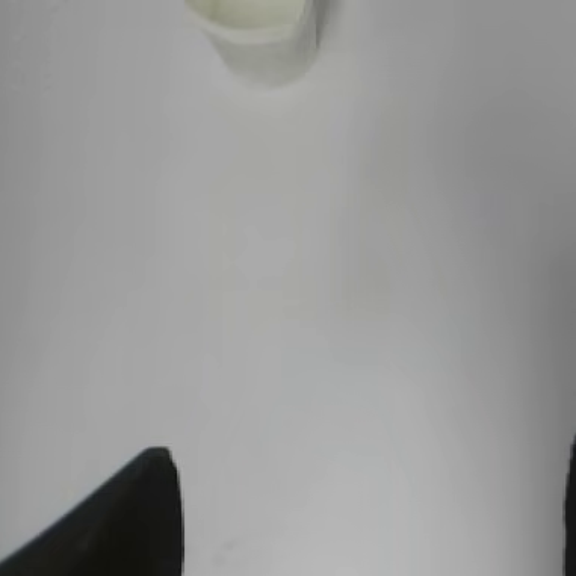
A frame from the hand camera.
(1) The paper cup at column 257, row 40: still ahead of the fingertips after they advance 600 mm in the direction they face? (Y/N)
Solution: N
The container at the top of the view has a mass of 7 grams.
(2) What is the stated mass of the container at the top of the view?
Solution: 7 grams
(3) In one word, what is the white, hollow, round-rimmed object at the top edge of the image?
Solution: Cup
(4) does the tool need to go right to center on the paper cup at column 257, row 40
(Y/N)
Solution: N
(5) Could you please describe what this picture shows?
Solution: A white cup is partly visible at the top of a plain, pale grey surface, with black gripper fingers at the lower left and right edges.
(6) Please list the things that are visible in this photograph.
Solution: White cup, pale surface, black gripper fingers
